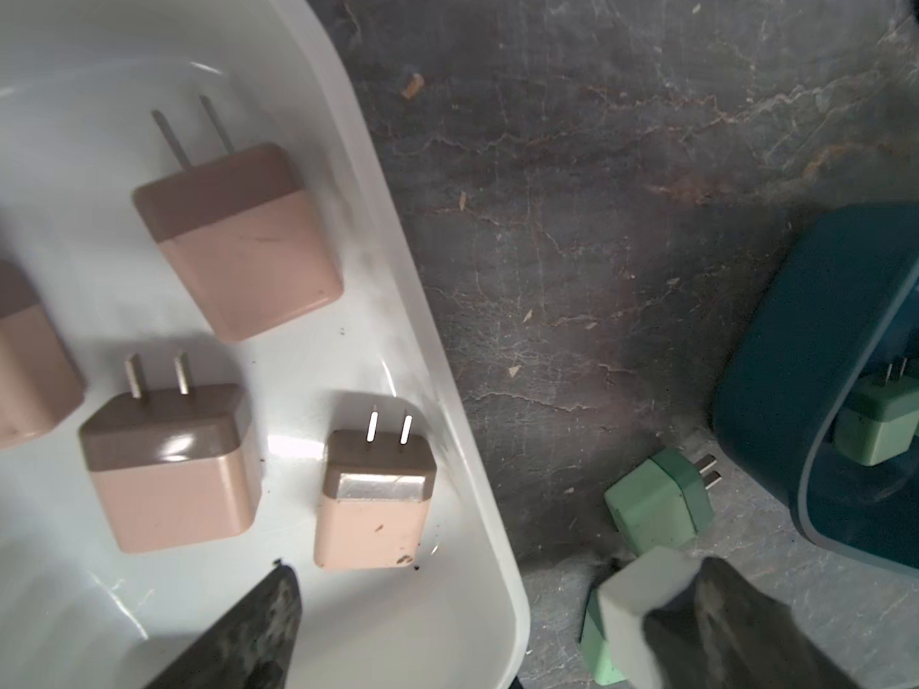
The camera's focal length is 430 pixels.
Operator: The gripper should point straight at the white tray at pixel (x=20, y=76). How far must it move in each in-plane direction, in m? Use signs: + is left and up.
Robot: +0.129, +0.099
Operator: How far does the arm still need to advance before the fingertips are even with the white tray, in m?
Robot: 0.075
